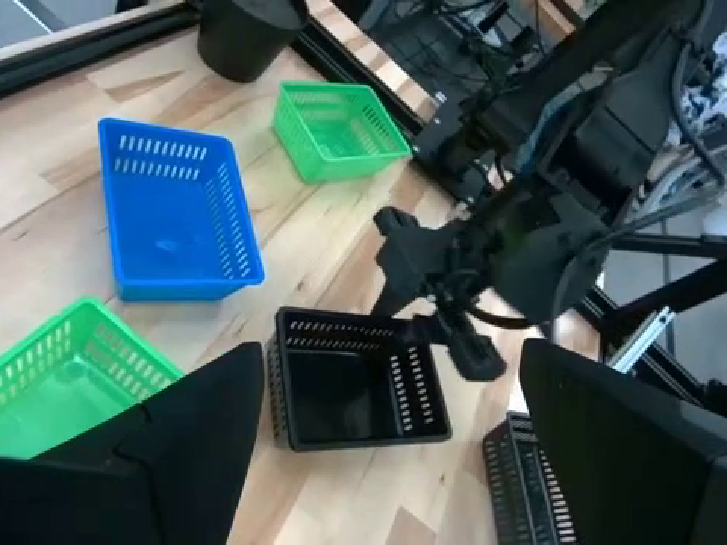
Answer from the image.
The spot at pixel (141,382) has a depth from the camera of 33.9 cm.
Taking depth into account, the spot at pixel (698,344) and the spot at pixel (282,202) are 295.2 cm apart.
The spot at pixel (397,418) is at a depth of 48.3 cm.
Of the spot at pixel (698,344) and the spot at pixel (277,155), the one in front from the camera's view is the spot at pixel (277,155).
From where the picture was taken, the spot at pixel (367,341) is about 47.1 cm away.
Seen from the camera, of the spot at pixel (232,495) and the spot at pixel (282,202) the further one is the spot at pixel (282,202).
